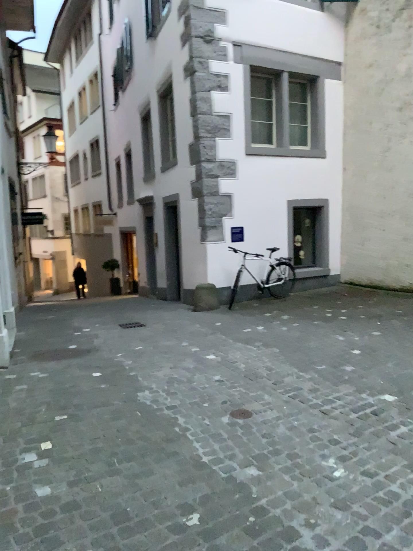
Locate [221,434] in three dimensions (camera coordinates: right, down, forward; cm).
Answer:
(11, 110, 304)

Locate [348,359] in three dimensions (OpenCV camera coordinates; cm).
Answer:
(142, 89, 455)

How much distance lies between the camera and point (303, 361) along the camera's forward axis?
4.61 m

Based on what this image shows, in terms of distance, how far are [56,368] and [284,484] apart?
3042 mm

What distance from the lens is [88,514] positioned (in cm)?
220

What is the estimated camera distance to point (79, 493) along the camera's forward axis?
238cm

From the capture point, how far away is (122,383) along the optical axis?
4180mm

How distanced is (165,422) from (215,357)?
1737 millimetres

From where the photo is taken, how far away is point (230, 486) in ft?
7.91

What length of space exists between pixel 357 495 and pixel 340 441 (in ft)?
1.91

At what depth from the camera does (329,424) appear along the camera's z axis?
3.15 metres

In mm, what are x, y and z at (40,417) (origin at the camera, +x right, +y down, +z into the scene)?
(-1217, 1093, 3389)

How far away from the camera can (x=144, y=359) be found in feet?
16.4

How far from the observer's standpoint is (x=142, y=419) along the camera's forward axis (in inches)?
131

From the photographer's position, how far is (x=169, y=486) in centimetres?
242
